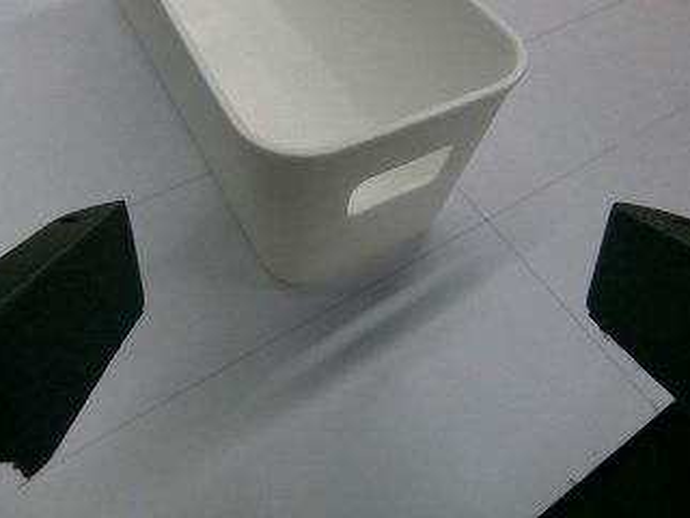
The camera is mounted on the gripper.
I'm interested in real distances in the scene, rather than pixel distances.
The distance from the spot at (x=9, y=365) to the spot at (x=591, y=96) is 313 millimeters.
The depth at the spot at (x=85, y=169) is 227 millimeters.
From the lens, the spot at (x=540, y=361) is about 198 millimeters away.
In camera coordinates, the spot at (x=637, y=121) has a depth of 273 millimeters.
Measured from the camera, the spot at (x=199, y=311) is 197 millimeters away.
